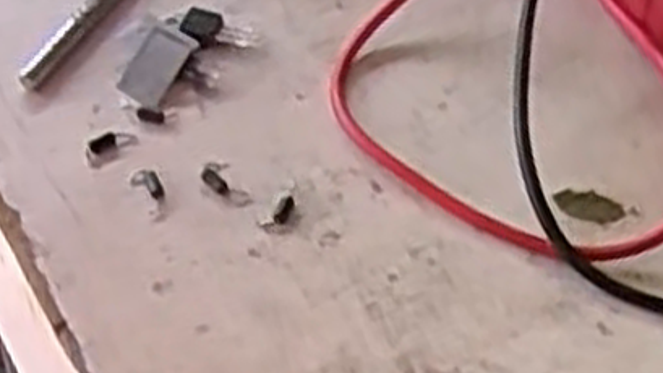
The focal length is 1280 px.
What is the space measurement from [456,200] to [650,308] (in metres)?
0.048

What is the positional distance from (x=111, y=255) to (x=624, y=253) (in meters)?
0.113

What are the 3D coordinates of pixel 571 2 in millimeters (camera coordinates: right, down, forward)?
(63, -49, 347)

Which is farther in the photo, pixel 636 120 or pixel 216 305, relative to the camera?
pixel 636 120

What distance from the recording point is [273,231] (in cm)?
29.0

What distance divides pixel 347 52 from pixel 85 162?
0.073 meters

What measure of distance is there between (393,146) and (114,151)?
0.217 feet

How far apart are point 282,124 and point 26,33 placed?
72 mm

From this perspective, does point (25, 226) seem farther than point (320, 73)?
No

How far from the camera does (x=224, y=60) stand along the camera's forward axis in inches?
12.72

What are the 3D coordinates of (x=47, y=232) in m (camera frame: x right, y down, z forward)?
(-0.064, 0.010, 0.286)

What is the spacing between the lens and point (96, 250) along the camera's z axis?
0.933 feet

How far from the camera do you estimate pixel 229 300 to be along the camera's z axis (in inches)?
10.91

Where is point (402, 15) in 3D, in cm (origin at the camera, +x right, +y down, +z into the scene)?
(1.8, -4.4, 33.0)

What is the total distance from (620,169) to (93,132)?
0.124 meters

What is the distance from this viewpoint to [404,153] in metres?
0.308

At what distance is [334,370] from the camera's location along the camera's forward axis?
0.874 feet

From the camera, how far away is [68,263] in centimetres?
28.2

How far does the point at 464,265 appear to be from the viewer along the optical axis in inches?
11.26

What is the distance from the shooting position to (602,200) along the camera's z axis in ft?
0.983

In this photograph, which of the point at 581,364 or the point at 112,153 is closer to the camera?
the point at 581,364
